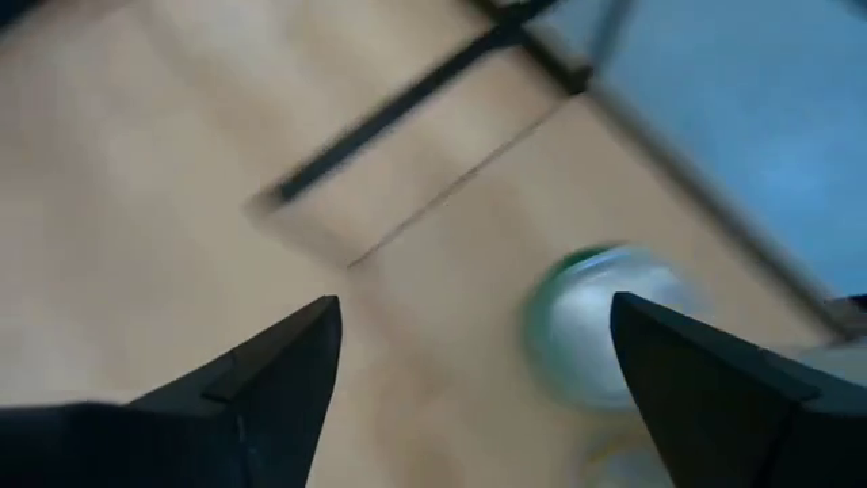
Check the distance from my fingertips to the green can at <595, 326>. Give it in mm. Answer in a sentence.
I'd put it at 183 mm.
